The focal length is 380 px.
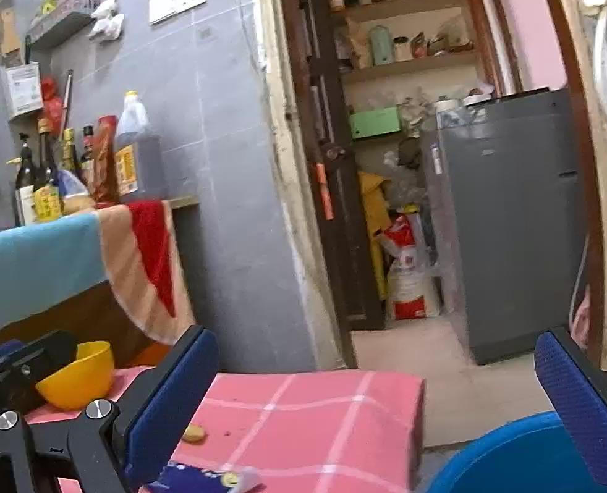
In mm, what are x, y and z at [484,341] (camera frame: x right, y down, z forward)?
(583, 327, 1126)

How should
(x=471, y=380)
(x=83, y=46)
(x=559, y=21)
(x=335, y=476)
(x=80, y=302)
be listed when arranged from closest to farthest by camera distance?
1. (x=335, y=476)
2. (x=80, y=302)
3. (x=559, y=21)
4. (x=83, y=46)
5. (x=471, y=380)

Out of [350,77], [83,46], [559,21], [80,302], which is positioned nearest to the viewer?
[80,302]

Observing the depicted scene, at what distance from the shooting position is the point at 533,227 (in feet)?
3.311

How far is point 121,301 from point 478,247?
37.99 inches

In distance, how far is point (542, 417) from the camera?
342 mm

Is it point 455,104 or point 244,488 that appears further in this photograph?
point 455,104

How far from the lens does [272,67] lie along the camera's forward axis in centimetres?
76.3

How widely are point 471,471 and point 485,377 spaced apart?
2.873 feet

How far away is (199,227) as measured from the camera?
875 mm

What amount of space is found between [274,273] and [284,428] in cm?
51.6

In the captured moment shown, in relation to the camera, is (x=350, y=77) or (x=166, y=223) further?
(x=350, y=77)

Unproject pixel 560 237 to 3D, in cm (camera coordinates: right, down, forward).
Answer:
(79.4, -1.6, 99.1)

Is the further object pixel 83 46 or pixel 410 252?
pixel 410 252

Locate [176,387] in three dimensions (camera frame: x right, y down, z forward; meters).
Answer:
(-0.034, 0.036, 0.089)

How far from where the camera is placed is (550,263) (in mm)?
1016

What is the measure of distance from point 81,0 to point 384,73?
158.9 centimetres

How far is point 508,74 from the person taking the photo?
156.4cm

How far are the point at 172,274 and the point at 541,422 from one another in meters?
0.667

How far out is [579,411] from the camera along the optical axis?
2.72 inches

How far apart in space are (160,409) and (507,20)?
200.1 centimetres

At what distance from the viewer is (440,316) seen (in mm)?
1631

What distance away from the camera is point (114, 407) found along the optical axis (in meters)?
0.075
